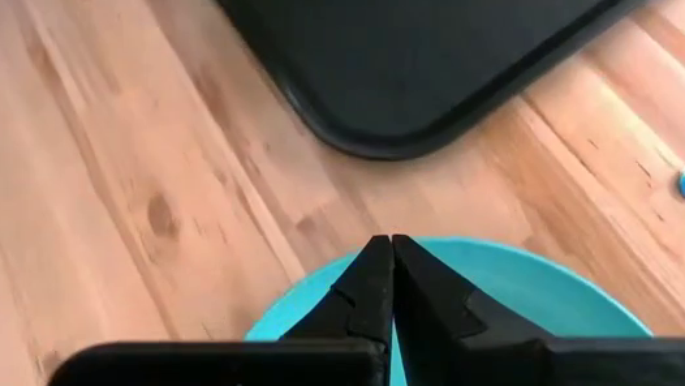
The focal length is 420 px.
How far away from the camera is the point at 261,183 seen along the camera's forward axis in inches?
11.26

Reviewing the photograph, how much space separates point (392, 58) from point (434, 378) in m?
0.250

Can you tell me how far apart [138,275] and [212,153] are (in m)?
0.095

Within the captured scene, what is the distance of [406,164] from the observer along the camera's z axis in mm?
271

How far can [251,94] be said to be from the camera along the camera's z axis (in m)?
0.302

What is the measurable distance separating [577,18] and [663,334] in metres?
0.196

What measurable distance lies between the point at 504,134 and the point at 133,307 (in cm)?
26.5

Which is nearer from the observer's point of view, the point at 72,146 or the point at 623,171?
the point at 623,171

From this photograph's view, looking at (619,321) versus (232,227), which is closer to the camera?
(619,321)

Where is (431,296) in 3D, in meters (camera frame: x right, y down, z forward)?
(0.015, 0.018, 0.072)

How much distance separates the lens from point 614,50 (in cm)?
26.2

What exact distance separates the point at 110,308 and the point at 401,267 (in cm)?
26.6

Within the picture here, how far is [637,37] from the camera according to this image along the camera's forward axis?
26.1 cm

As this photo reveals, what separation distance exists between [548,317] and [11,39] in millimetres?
448

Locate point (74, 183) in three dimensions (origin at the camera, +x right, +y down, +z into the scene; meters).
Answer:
(-0.195, -0.007, 0.312)

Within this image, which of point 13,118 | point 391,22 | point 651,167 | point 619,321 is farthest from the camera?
point 13,118

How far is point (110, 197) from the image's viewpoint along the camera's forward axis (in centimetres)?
30.4

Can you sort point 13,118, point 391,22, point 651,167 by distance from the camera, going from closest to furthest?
point 651,167
point 391,22
point 13,118

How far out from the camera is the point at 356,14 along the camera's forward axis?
0.299 meters

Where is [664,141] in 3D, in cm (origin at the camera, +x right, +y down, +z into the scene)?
(19.3, -3.1, 24.5)

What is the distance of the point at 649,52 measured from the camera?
258mm

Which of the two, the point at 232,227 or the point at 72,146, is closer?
the point at 232,227

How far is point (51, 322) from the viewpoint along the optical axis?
290 mm
